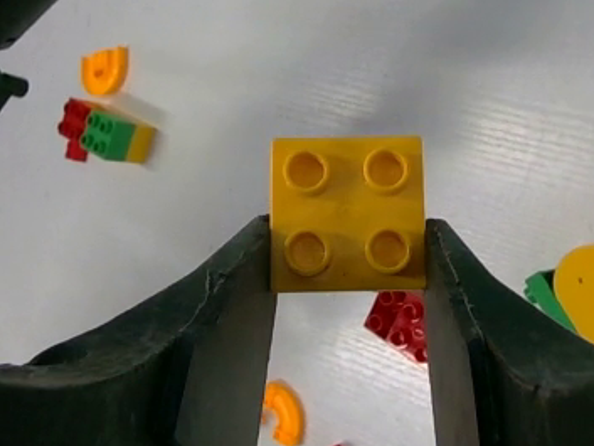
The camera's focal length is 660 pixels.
Prompt: Which lies at a shorter distance from the camera: the yellow four-stud lego located at [347, 196] or the spot at [569, 10]?
Response: The yellow four-stud lego located at [347, 196].

Prompt: camera to the spot at [344, 305] distance pls
Response: Approximately 433 millimeters.

Prompt: Can you see whether the spot at [345, 226] or the spot at [426, 170] is farther from the camera?
Response: The spot at [426, 170].

Prompt: distance from camera to the spot at [534, 265]?
Response: Approximately 359 millimeters.

Prompt: Now find how far the yellow four-stud lego located at [347, 196] is from the spot at [418, 327].
Response: Approximately 239 millimeters.

Prompt: Is the spot at [589, 187] in excess of 740 millimeters from the lens?
Response: No.

